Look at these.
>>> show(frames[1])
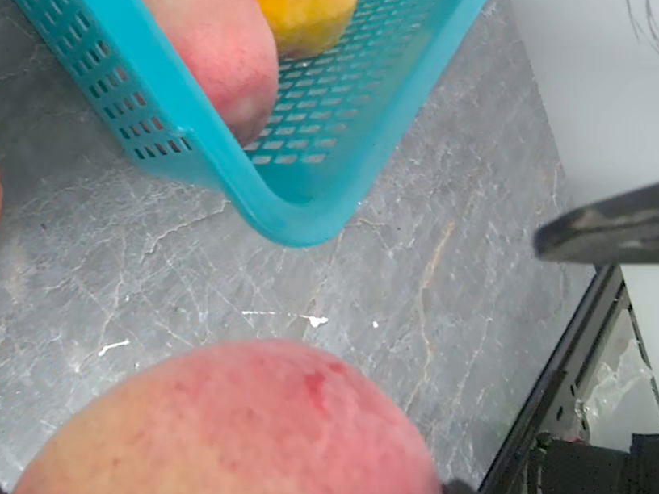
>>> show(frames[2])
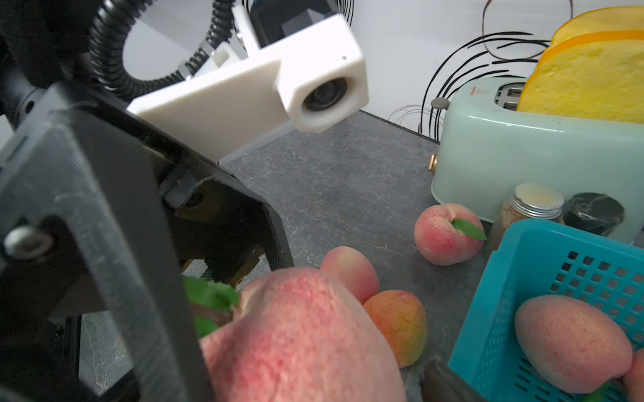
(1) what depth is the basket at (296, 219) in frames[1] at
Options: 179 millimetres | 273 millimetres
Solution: 179 millimetres
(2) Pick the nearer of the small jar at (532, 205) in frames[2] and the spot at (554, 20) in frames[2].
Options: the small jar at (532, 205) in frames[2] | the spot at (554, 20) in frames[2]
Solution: the small jar at (532, 205) in frames[2]
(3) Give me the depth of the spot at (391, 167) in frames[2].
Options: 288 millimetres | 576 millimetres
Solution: 576 millimetres
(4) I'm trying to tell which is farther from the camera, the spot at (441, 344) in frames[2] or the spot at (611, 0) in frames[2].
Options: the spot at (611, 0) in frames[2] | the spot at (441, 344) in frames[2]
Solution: the spot at (611, 0) in frames[2]
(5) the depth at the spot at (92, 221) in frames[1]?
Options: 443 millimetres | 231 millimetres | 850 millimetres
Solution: 231 millimetres
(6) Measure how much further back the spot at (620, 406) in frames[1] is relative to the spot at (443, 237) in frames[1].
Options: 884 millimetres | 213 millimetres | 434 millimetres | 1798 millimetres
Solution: 213 millimetres
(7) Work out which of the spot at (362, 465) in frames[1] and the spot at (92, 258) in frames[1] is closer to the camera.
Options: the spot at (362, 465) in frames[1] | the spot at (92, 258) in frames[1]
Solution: the spot at (362, 465) in frames[1]
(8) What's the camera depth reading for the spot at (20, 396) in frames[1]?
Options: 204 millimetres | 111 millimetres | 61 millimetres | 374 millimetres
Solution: 204 millimetres
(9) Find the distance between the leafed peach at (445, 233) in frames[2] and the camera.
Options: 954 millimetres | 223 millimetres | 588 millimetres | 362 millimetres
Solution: 362 millimetres
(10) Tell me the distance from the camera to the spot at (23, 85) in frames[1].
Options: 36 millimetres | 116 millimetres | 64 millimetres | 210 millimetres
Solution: 210 millimetres
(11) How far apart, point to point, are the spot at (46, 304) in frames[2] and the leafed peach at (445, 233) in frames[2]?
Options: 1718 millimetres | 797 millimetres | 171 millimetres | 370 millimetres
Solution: 370 millimetres
